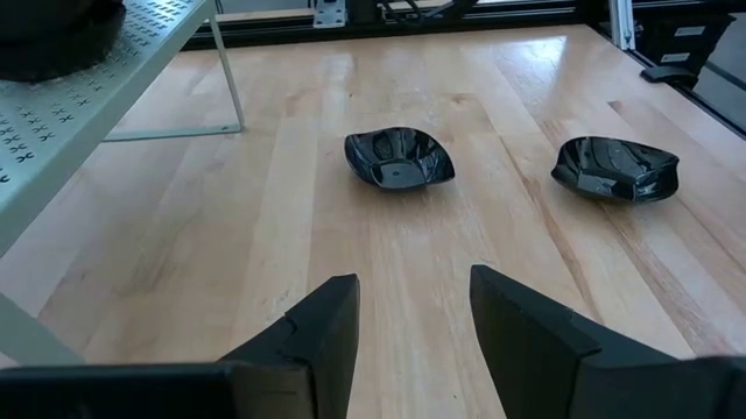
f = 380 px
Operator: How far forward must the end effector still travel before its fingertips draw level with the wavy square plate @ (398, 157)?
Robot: About 9.7 in.
